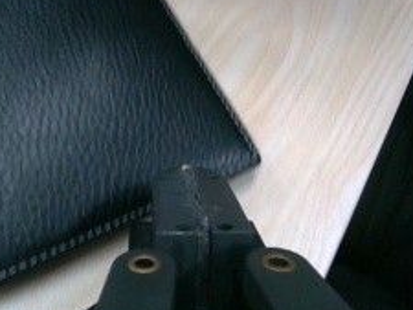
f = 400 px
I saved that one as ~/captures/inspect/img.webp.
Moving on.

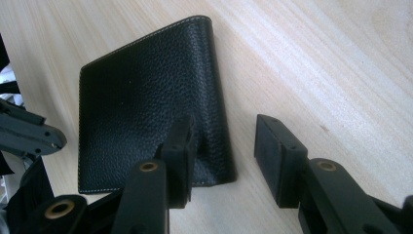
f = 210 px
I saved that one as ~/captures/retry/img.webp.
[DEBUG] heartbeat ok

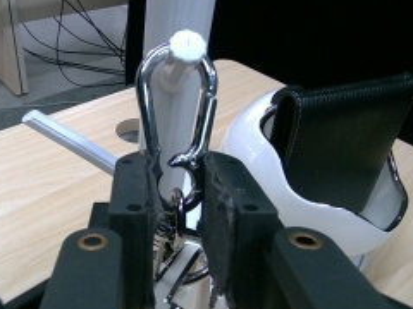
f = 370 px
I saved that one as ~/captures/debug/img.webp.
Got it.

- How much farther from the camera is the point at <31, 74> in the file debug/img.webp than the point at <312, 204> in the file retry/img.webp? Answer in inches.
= 67.6
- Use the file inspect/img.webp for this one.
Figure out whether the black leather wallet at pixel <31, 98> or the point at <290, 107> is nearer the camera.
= black leather wallet at pixel <31, 98>
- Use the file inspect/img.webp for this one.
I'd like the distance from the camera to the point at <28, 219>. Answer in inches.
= 4.0
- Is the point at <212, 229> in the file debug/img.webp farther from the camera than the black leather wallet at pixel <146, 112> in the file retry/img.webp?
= No
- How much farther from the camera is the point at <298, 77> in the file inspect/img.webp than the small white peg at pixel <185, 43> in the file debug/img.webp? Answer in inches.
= 2.4
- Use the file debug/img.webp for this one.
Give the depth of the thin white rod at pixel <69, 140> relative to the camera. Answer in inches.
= 5.5
